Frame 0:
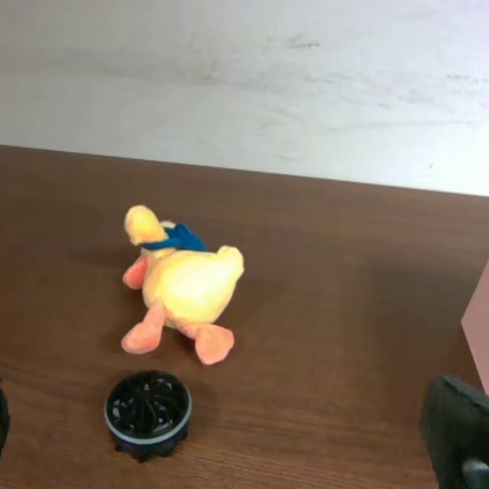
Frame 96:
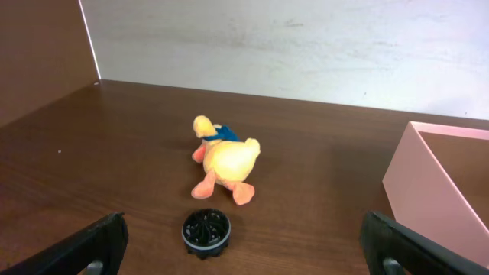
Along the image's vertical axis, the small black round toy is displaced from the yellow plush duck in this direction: down.
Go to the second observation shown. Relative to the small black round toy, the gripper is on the right.
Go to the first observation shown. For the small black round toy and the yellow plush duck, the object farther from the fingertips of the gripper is the yellow plush duck.
